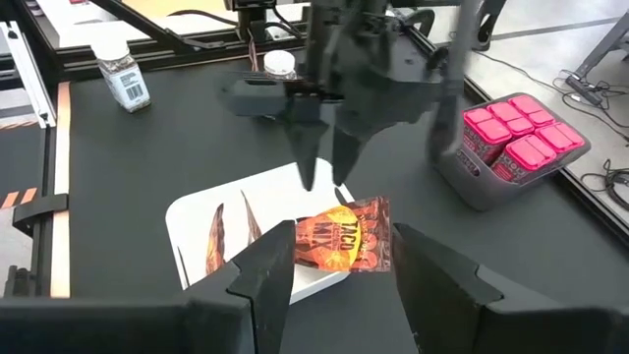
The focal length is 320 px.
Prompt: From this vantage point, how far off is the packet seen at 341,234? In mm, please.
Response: I'd estimate 348 millimeters.

